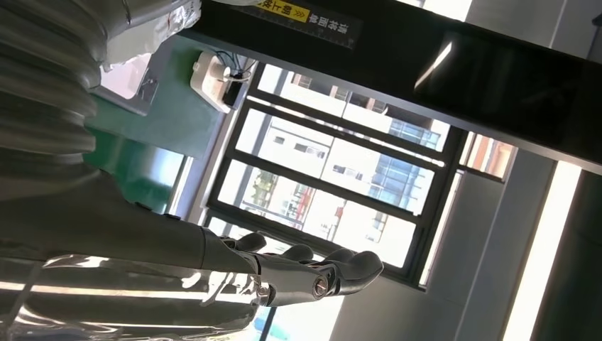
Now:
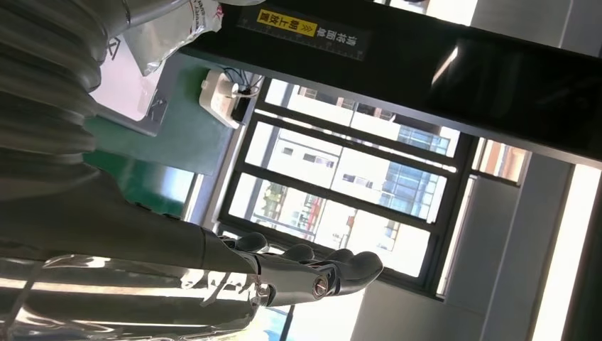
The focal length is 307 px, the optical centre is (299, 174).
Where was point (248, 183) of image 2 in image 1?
[238, 170]
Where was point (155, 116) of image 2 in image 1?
[145, 95]
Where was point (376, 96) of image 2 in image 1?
[370, 86]
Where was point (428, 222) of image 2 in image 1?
[415, 214]
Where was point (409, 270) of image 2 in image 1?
[393, 260]
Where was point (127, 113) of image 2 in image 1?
[117, 90]
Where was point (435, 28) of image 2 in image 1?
[430, 22]
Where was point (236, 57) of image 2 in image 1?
[229, 40]
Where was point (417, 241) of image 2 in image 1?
[402, 233]
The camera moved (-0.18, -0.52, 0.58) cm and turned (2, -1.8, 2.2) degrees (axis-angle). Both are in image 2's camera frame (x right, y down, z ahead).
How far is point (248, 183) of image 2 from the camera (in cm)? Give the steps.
Match in image 1: (238, 170)
Lens distortion: small
Corrected for the turn = (238, 170) rotated by (-2, 1.8, -2.2) degrees = (248, 183)
Disparity in x = 248 − 248 = 0 px, too small to triangulate
Depth ≈ 339.2 cm
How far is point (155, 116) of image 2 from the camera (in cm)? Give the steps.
Match in image 1: (145, 95)
Lens distortion: small
Corrected for the turn = (145, 95) rotated by (-2, 1.8, -2.2) degrees = (155, 113)
Disparity in y = 113 − 116 = -3 px, too small to triangulate
Depth ≈ 53.2 cm
